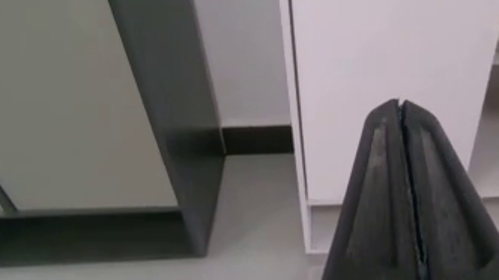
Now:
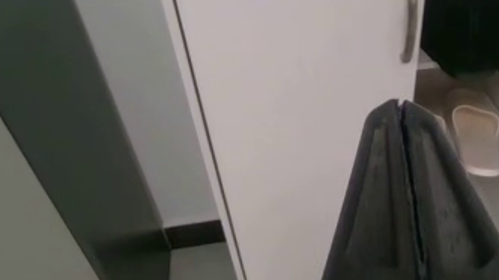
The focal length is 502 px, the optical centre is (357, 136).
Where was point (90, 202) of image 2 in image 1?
[153, 38]
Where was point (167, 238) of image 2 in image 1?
[223, 141]
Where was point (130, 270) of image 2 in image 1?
[184, 138]
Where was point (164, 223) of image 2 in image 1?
[222, 123]
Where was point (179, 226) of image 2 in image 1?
[237, 128]
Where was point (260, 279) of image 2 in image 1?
[320, 159]
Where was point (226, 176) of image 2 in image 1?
[300, 4]
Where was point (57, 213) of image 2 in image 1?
[118, 23]
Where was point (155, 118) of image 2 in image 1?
out of view
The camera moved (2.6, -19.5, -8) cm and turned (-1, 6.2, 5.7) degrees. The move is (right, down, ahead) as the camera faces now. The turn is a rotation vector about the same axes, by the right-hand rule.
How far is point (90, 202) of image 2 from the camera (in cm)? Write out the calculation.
Same point in image 1: (153, 38)
Lens distortion: small
Corrected for the turn = (153, 38) rotated by (1, -6.2, -5.7) degrees = (76, 48)
Shift in y = 48 - 202 = -154 px
Pixels from centre = 48 - 136 = -88 px
Depth = (focal length * move down - pixels from centre * move ahead) / shift = (502 * (-19.5) - (-88) * (-8)) / (-154) = (-9789 - 704) / (-154) = -10493 / (-154) = 68.1 cm
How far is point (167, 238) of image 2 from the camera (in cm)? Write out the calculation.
Same point in image 1: (223, 141)
Lens distortion: small
Corrected for the turn = (223, 141) rotated by (1, -6.2, -5.7) degrees = (164, 149)
Shift in y = 149 - 238 = -89 px
Pixels from centre = 149 - 136 = 13 px
Depth = (focal length * move down - pixels from centre * move ahead) / shift = (502 * (-19.5) - 13 * (-8)) / (-89) = (-9789 - (-104)) / (-89) = -9685 / (-89) = 108.8 cm
